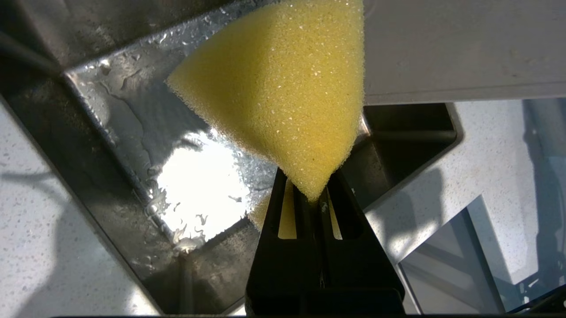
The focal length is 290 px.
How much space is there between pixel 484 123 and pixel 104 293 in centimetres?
63.6

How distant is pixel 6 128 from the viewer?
0.27 m

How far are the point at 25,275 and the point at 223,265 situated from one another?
304 mm

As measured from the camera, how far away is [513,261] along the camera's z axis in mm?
559

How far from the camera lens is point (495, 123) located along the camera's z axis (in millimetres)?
524

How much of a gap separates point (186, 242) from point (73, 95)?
315 millimetres

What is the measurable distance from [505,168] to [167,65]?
2.198 ft

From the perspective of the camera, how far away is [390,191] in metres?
0.44

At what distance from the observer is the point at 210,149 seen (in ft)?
1.82

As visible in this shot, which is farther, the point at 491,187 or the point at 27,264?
the point at 491,187

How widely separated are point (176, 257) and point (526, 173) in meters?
0.69

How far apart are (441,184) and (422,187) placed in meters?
0.04

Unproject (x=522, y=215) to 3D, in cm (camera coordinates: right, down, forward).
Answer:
(47.7, 10.6, 57.0)

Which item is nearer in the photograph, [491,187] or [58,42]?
[58,42]

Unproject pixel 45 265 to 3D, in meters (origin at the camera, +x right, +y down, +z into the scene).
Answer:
(-0.235, 0.101, 0.278)

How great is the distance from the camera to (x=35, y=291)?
0.28 meters

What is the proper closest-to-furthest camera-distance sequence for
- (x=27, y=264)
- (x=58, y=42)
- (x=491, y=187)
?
(x=27, y=264) < (x=58, y=42) < (x=491, y=187)

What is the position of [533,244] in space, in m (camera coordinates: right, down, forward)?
(0.505, 0.165, 0.576)

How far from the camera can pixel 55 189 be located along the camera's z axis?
27.9cm

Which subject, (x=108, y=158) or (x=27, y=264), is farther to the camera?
(x=108, y=158)

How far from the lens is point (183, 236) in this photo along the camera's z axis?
1.726 feet

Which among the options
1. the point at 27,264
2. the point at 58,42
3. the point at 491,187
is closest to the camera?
the point at 27,264

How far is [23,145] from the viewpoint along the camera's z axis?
10.66 inches
